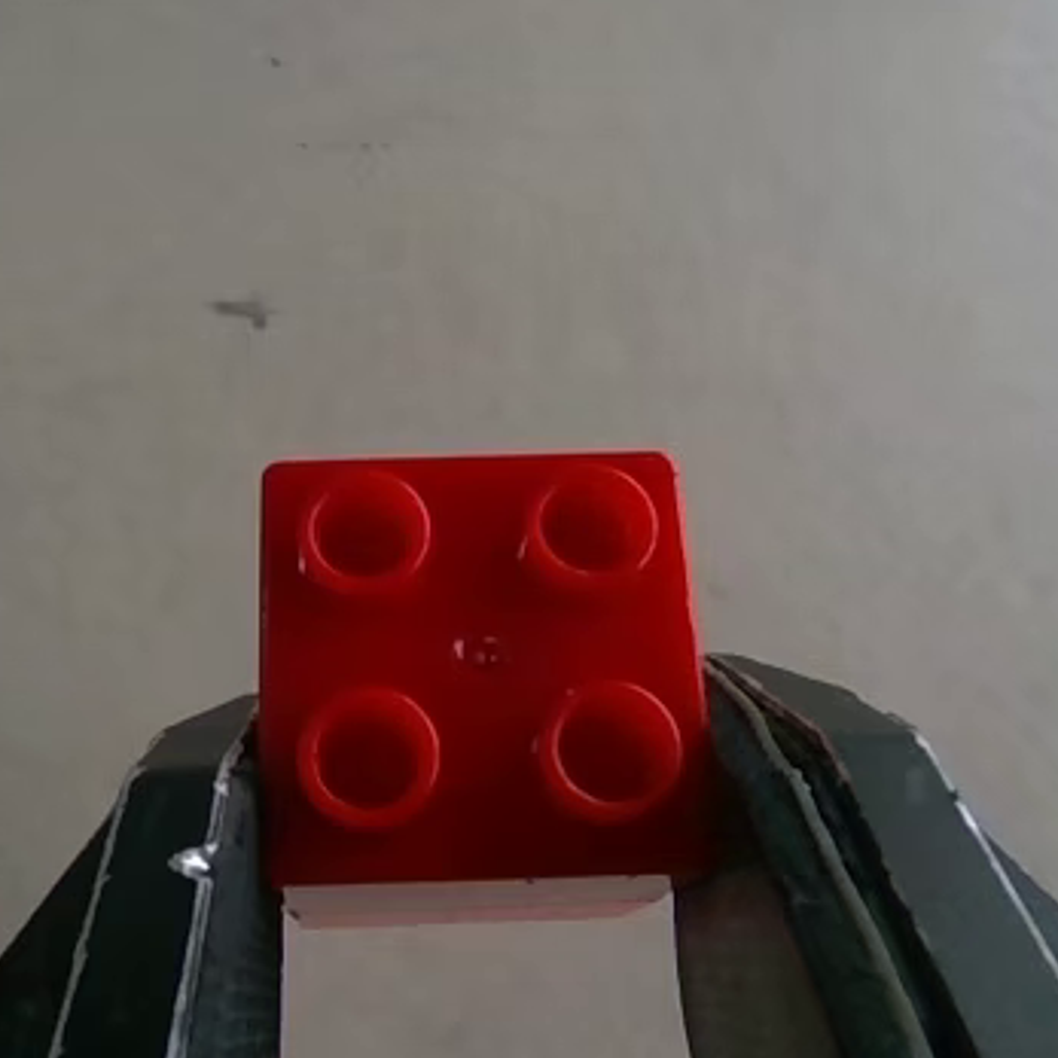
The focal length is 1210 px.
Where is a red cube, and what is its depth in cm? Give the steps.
Position in the image: (477, 641)
Opposite edges: (259, 693), (698, 680)
Span in the image = sqrt((698 - 259)**2 + (693 - 680)**2) = 439 px
Actual span ~ 3.1 cm
Depth = focal length * actual span / span in the image = 1210 * 3.1 / 439 = 8.5 cm
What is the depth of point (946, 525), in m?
0.163
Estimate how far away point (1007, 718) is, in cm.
15.0
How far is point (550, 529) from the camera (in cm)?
8.7
